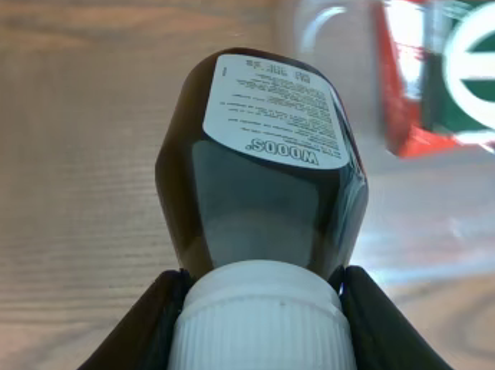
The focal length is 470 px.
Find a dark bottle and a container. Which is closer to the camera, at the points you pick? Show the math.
Dark bottle: pixel (261, 172), depth ≈ 9.8 cm
Container: pixel (468, 215), depth ≈ 29.6 cm
Depths: 9.8 < 29.6
Answer: dark bottle
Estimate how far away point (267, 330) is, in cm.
7.0
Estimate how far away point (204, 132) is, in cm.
10.6
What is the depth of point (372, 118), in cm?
28.0
